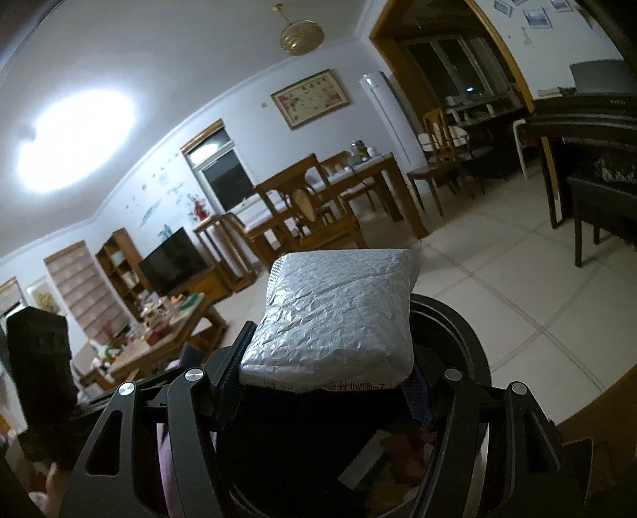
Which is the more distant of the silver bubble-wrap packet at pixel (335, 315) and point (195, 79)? Point (195, 79) is further away.
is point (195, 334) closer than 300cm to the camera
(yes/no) yes
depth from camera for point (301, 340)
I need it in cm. Roughly 8.7cm.
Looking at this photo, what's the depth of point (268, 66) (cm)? The camera is 271.5cm from point (268, 66).
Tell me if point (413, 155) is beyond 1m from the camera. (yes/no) yes
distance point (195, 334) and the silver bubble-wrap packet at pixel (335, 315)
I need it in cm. About 256.9cm apart.
